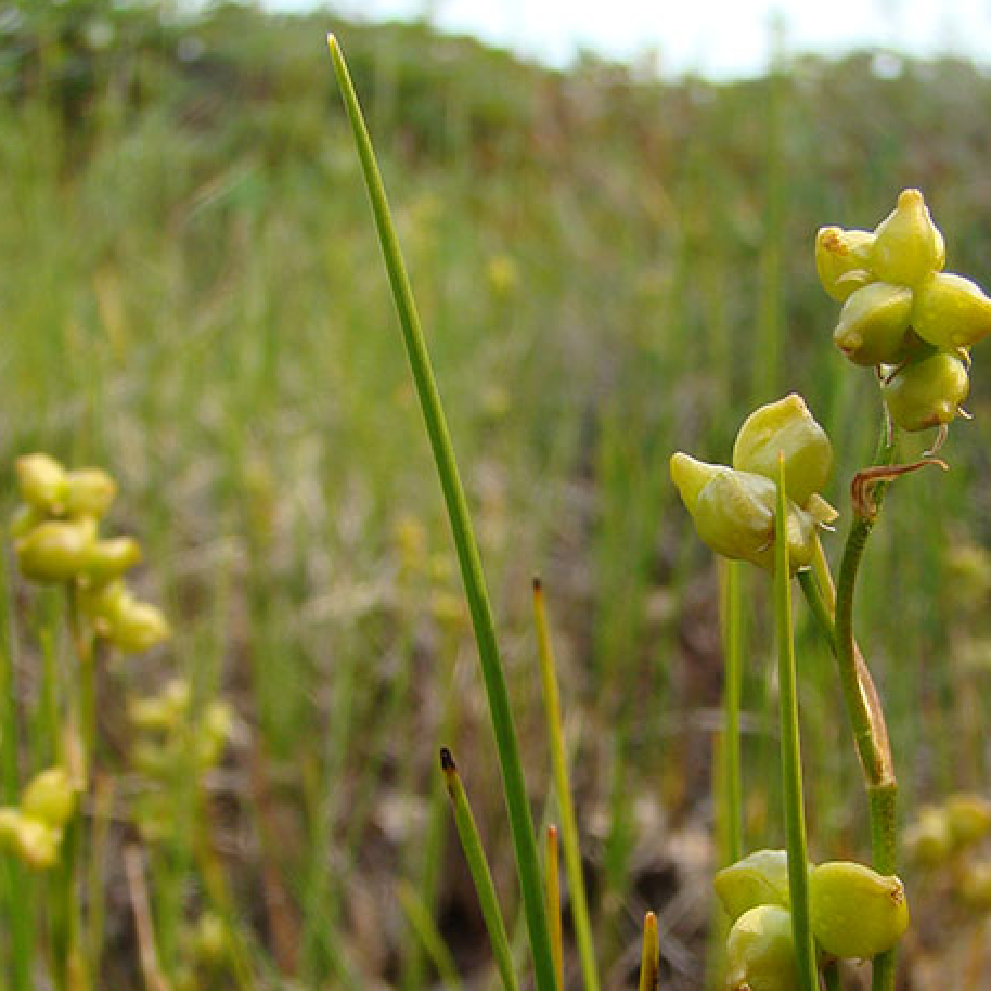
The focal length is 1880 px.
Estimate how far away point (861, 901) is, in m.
0.111
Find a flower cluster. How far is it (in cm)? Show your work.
Position in the image: (907, 313)
Opposite edges: (872, 230), (950, 419)
Span in the image = sqrt((950 - 872)^2 + (419 - 230)^2) = 204 px
Real span: about 1.2 cm
Depth = focal length * real span / span in the image = 1880 * 1.2 / 204 = 11.1 cm
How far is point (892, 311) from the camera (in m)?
0.113
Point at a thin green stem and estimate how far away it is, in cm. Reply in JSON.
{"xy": [584, 922], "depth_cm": 14.6}
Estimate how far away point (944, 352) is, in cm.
11.6
